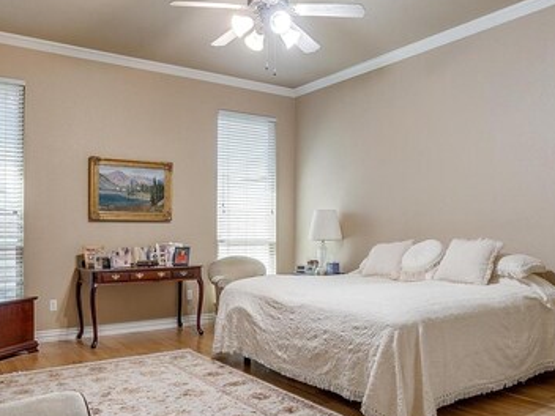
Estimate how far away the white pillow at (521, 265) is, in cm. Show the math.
Endpoints: (495, 268), (546, 268)
Actual size ≈ 38.7 cm
Apparent size = 546 − 495 = 51 px
Focal length ≈ 510 px
Distance from the camera = focal length × actual size ÷ apparent size = 510 × 38.7 ÷ 51 = 387.0 cm
